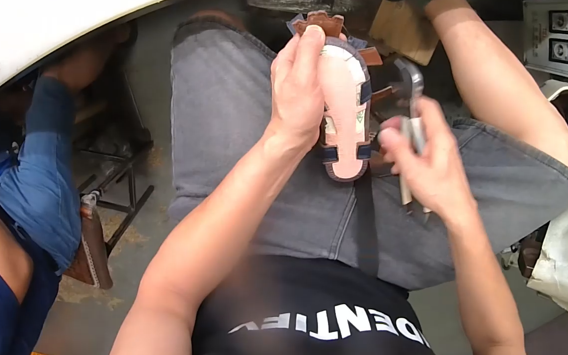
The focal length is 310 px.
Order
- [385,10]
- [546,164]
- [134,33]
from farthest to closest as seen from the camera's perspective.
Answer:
1. [134,33]
2. [385,10]
3. [546,164]

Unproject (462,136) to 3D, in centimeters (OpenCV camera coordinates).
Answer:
(24.8, -5.6, 37.3)

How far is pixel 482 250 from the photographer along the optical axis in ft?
0.930

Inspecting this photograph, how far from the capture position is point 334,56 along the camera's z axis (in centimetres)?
28.0

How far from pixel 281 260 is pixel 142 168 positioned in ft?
3.240

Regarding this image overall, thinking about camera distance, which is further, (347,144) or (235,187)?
(347,144)

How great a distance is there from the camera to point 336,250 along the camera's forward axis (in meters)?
0.350

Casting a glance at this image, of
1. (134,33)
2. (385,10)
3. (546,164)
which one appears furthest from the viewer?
(134,33)

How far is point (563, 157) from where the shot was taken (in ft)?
0.869

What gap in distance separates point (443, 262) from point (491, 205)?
10.9 centimetres

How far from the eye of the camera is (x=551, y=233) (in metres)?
0.312

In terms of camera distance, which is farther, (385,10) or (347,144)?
(385,10)

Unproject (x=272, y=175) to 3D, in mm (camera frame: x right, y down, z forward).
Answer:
(-11, -2, 303)

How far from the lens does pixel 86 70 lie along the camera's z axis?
0.696m

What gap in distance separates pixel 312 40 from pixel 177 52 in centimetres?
22.0

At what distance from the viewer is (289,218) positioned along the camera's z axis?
0.388 meters

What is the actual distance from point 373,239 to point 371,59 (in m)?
0.215

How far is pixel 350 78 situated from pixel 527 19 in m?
0.659

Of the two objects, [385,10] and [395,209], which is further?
[385,10]

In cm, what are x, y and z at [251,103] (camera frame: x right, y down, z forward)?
(-4.3, -9.6, 39.1)

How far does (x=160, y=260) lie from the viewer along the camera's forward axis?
1.006ft

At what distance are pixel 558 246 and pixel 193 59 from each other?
575mm

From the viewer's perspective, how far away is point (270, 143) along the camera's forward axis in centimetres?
29.0
